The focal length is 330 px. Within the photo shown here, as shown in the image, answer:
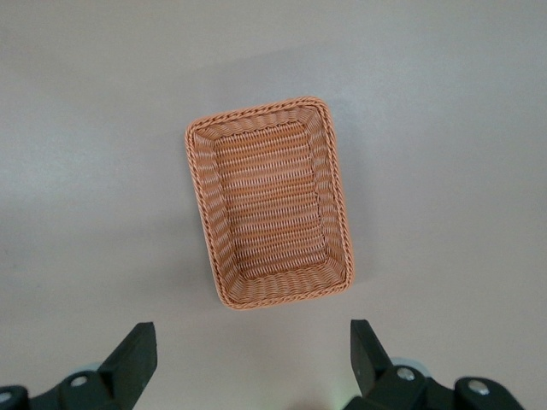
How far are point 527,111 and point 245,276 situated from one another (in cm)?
59.5

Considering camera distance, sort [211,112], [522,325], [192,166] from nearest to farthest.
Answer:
1. [192,166]
2. [211,112]
3. [522,325]

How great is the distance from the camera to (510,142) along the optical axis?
59.4 centimetres

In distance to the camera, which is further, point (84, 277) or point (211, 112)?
point (84, 277)

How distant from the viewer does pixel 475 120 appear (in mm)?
589

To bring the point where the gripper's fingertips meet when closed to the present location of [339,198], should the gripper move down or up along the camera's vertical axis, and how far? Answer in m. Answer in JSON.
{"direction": "up", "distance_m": 0.073}

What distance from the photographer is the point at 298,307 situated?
65.2cm

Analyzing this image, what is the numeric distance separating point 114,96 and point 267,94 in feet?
0.914

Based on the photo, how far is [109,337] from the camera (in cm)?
67.0

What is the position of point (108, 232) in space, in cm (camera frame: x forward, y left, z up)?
(63.8, 32.3, -5.1)

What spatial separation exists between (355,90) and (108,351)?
70.7 cm

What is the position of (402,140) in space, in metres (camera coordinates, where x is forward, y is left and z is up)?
(0.598, -0.231, 0.120)

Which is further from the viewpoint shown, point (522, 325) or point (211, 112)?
point (522, 325)

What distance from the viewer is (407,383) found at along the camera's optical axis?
3.89 inches

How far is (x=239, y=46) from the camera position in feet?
1.901

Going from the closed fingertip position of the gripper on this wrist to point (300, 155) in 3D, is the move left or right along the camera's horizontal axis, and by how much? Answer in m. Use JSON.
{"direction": "right", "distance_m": 0.056}

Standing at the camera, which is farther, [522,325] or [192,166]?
[522,325]

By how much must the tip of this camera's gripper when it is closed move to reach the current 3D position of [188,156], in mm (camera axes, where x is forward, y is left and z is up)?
(390, 135, 143)

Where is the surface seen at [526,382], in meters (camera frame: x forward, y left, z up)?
(0.663, -0.508, -0.356)

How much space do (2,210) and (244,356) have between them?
1.818 ft

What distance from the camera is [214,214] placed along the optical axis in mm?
590

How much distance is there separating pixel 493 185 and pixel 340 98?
0.327 meters

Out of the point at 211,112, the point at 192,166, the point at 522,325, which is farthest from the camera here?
the point at 522,325

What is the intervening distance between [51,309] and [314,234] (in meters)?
0.551

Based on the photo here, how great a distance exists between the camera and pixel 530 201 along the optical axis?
60.9 centimetres

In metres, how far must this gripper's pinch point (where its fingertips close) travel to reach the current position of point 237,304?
0.440

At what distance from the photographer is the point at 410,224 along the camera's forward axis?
2.039ft
